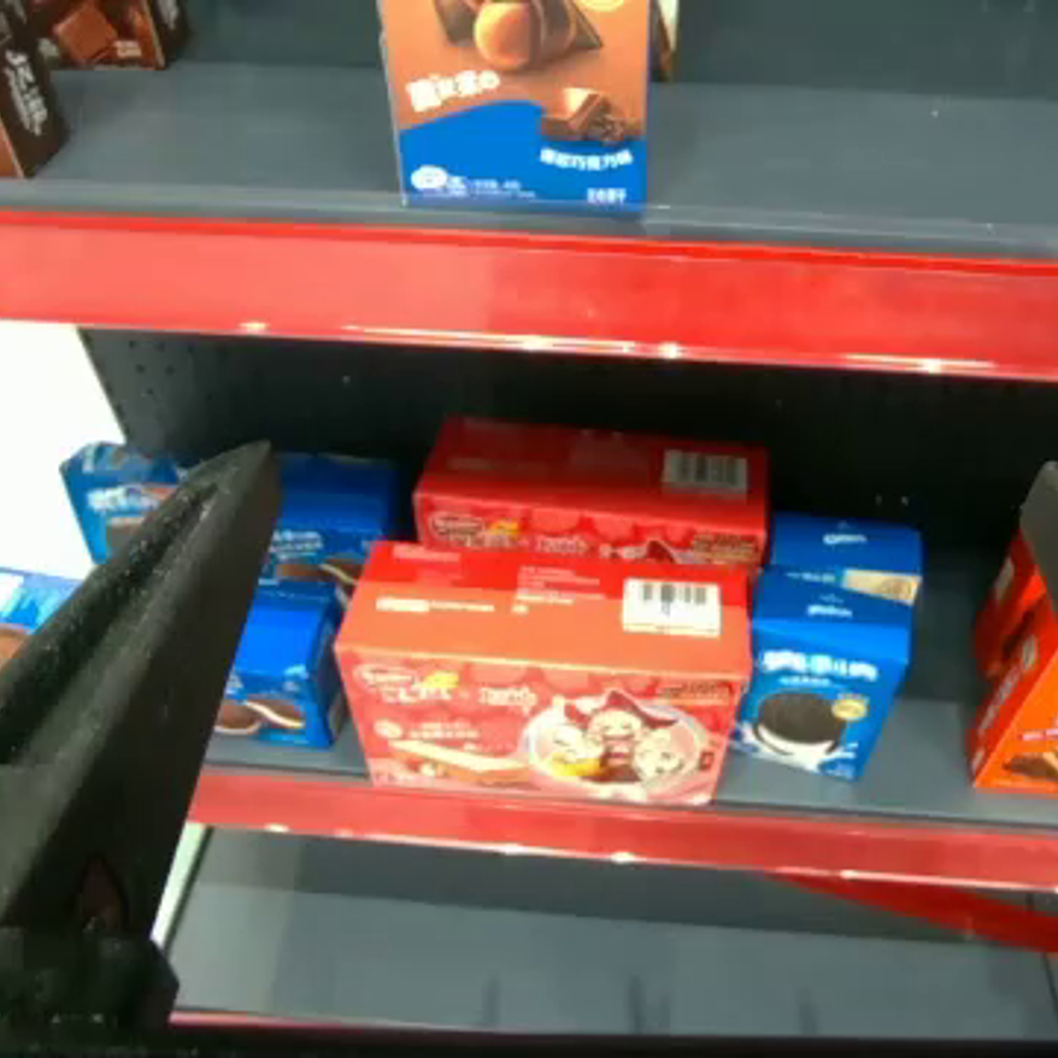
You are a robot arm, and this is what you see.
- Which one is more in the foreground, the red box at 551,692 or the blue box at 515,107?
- The nearer one is the blue box.
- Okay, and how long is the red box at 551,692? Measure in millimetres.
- Probably 225 mm.
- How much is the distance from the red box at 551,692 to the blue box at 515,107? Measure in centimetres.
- About 32.9 cm, straight-line.
